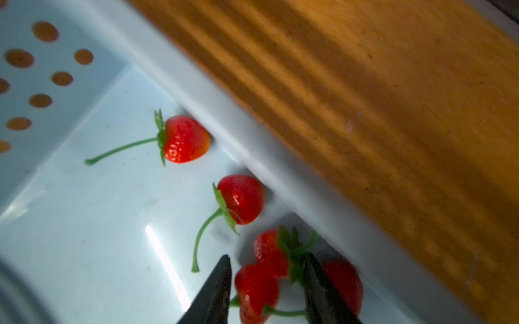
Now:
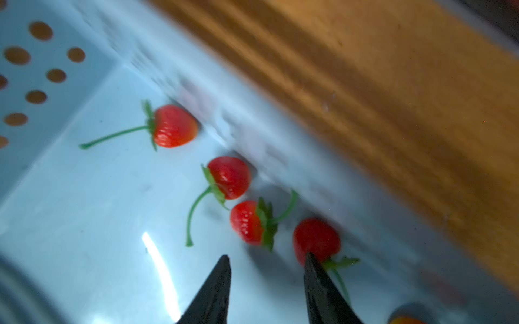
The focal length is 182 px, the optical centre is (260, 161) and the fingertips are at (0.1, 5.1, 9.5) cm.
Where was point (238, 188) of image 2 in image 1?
[251, 213]
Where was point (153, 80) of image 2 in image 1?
[163, 87]
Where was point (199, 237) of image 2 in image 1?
[205, 260]
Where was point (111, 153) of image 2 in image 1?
[117, 166]
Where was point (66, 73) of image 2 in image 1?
[72, 76]
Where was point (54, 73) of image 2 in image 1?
[60, 76]
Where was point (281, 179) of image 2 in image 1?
[300, 207]
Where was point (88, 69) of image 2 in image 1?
[96, 71]
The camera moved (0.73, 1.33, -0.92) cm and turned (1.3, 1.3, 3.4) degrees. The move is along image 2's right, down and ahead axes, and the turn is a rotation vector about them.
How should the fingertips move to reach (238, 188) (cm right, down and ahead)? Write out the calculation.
In image 1: (251, 213)
Lens distortion: small
With the camera's turn undone = (251, 213) rotated by (-1.3, -1.3, -3.4) degrees = (250, 218)
Parallax in y = 218 − 188 = 30 px
Pixels from centre = 218 − 161 = 57 px
Depth = (focal length × move down − pixels from centre × move ahead) / parallax = (182 × 1.33 − 57 × (-0.92)) / 30 = (242.06 − (-52.44)) / 30 = 294.5 / 30 = 9.8 cm
Right of the camera = (x − centre x) × depth / focal length = (238 − 260) × 9.8 / 182 = -1.2 cm
Down from the camera = (y − centre y) × depth / focal length = (188 − 161) × 9.8 / 182 = 1.5 cm
From the fingertips = (right, down, depth) − fingertips = (-1.2, 1.5, 9.8) − (0.1, 5.1, 9.5) = (-1.3, -3.6, 0.3) cm
Would the fingertips close on that exact spot? no
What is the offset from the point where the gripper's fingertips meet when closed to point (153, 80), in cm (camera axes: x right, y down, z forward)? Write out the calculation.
In image 1: (163, 87)
Lens distortion: small
With the camera's turn undone = (163, 87) rotated by (-1.3, -1.3, -3.4) degrees = (154, 97)
Parallax in y = 97 − 80 = 17 px
Pixels from centre = 97 − 161 = -64 px
Depth = (focal length × move down − pixels from centre × move ahead) / parallax = (182 × 1.33 − (-64) × (-0.92)) / 17 = (242.06 − 58.88) / 17 = 183.18 / 17 = 10.8 cm
Right of the camera ≈ -6.4 cm
Down from the camera ≈ -4.5 cm
From the fingertips = (right, down, depth) − fingertips = (-6.4, -4.5, 10.8) − (0.1, 5.1, 9.5) = (-6.5, -9.6, 1.3) cm
Would the fingertips close on that exact spot? no
